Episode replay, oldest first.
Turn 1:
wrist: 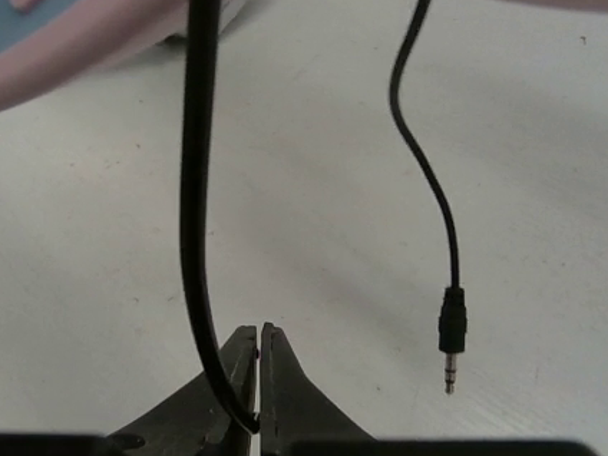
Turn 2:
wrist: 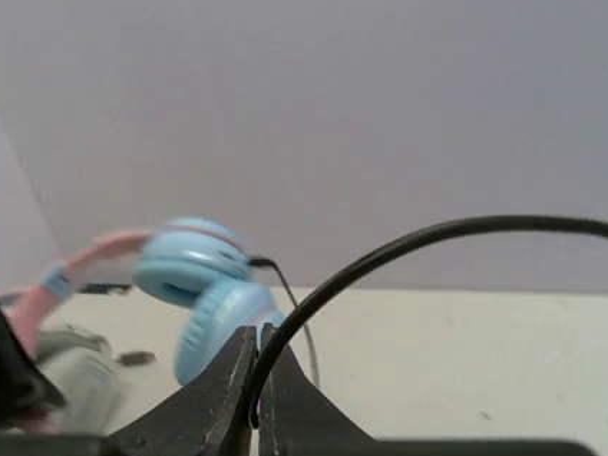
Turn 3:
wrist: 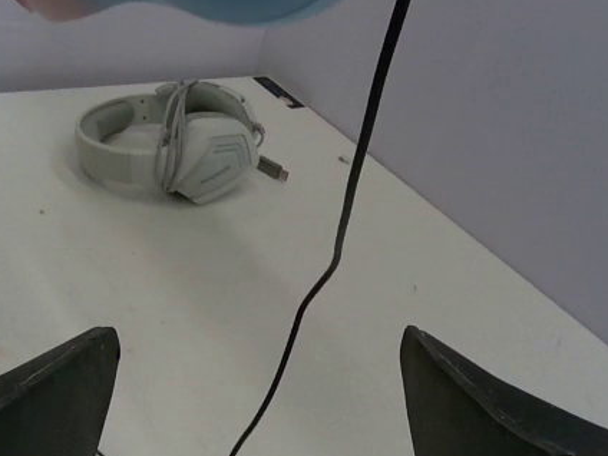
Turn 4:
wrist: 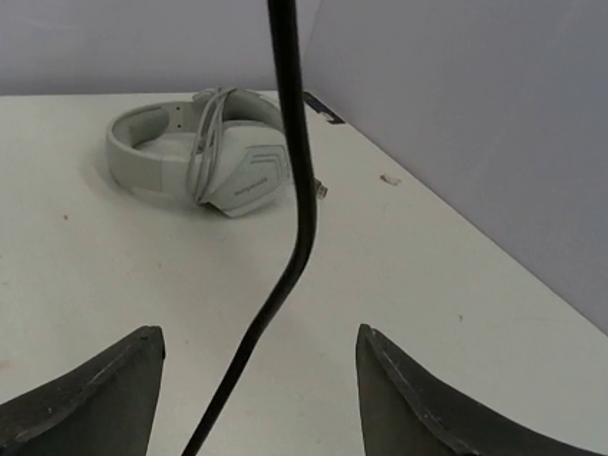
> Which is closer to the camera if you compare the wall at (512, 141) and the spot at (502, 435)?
The spot at (502, 435)
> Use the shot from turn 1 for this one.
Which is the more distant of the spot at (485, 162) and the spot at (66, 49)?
The spot at (485, 162)
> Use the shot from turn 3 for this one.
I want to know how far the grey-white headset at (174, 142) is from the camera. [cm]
Around 59.4 cm
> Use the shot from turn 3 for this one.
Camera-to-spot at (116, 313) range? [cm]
Around 48.6 cm
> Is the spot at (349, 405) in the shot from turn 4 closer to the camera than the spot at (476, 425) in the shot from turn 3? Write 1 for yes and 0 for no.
0
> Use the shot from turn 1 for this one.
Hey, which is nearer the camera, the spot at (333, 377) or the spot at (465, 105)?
The spot at (333, 377)
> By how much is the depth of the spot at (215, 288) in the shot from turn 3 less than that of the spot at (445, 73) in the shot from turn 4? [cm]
22.0 cm
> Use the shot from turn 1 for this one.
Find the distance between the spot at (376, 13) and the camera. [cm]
Around 44.6 cm
